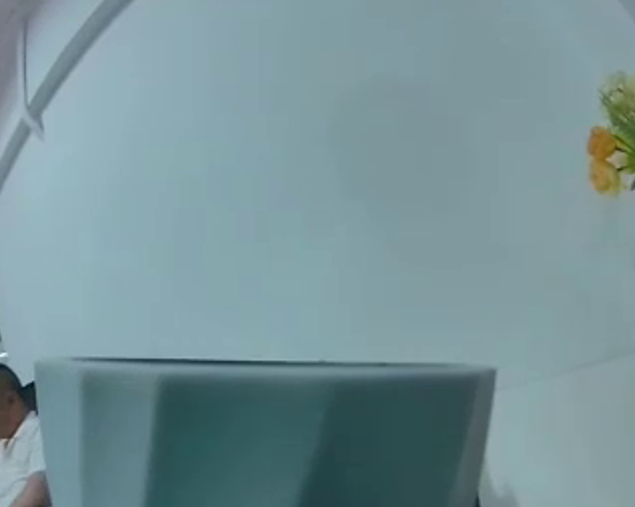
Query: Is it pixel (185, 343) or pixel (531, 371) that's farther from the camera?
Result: pixel (185, 343)
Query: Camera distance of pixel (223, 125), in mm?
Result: 631
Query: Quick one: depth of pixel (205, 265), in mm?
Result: 631
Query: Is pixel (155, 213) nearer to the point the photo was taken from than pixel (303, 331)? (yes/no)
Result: no
